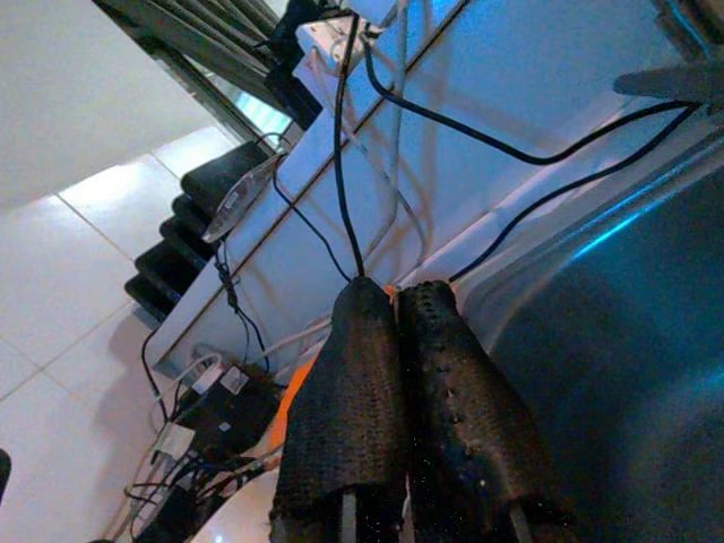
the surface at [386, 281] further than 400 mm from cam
yes

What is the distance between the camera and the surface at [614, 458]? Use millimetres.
roughly 355 mm

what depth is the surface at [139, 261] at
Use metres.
roughly 0.780 m

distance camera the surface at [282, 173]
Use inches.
roughly 20.2 in

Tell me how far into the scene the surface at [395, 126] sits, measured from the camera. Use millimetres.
roughly 443 mm

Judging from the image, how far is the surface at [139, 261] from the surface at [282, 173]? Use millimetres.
roughly 408 mm

